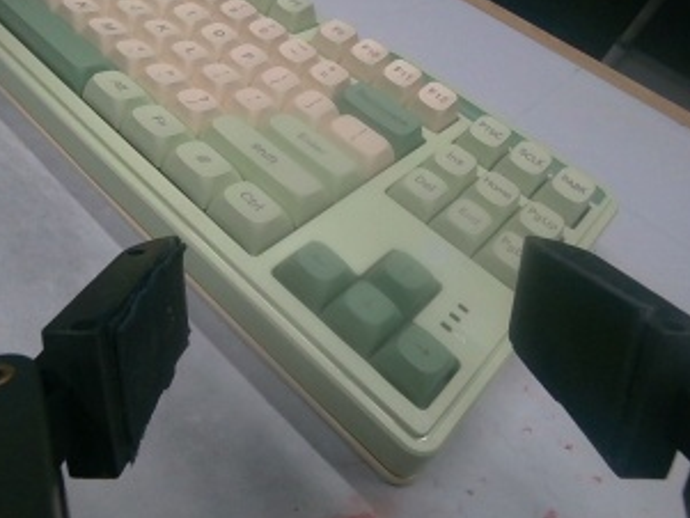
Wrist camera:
* **which nearer the green arrow keys at [365, 312] or the surface at [523, 115]:** the green arrow keys at [365, 312]
* **sensor-to-surface at [81, 136] distance:** 16.1 cm
* **3D distance between the surface at [620, 381] and the green arrow keys at [365, 312]:** 7.0 cm
* **distance between the surface at [523, 115] and the surface at [296, 370]:** 24.0 cm
